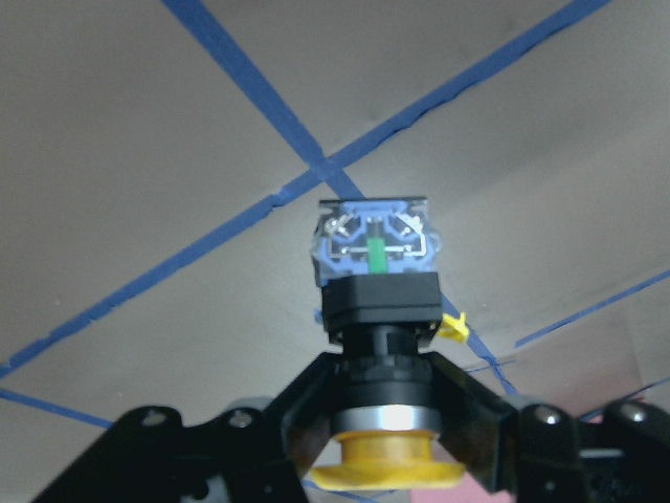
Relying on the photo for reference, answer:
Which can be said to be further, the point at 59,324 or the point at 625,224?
the point at 625,224

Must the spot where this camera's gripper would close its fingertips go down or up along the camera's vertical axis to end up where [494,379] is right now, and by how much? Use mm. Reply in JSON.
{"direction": "down", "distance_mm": 72}

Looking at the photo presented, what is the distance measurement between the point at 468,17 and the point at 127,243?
0.566 feet

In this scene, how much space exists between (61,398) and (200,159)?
20.2 centimetres

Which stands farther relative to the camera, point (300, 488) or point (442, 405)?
point (442, 405)

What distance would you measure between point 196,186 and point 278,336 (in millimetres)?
126

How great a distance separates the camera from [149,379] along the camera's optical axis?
307 millimetres

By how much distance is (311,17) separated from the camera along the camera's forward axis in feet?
0.552

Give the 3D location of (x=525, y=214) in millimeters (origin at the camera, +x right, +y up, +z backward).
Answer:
(99, 19, -266)

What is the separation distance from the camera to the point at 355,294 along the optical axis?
0.440ft

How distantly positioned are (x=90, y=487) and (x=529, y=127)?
0.695 feet

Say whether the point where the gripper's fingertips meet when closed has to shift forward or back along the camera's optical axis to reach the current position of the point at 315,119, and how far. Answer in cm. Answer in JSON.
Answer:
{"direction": "forward", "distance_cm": 3.8}

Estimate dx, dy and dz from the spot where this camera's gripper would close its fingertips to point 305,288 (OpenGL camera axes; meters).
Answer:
(-0.033, 0.017, -0.114)

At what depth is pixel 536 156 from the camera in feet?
0.777

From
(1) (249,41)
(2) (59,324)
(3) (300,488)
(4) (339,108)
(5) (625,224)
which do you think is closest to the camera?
(3) (300,488)

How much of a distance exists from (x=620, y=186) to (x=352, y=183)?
0.152 metres

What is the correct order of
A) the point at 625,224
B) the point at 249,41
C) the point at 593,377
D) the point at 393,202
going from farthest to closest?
1. the point at 593,377
2. the point at 625,224
3. the point at 249,41
4. the point at 393,202

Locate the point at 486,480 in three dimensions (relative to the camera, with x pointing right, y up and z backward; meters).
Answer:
(0.024, -0.038, -0.081)

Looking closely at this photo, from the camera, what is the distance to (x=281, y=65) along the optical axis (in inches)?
7.02

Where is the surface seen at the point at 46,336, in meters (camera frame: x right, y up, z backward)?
(-0.157, -0.046, -0.259)

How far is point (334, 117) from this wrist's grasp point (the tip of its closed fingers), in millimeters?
101

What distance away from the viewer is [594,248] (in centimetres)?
30.3

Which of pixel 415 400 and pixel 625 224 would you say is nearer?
pixel 415 400

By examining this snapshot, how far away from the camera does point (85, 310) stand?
250mm

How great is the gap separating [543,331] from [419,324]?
272 millimetres

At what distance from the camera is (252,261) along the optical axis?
0.817 feet

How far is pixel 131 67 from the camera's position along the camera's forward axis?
0.168m
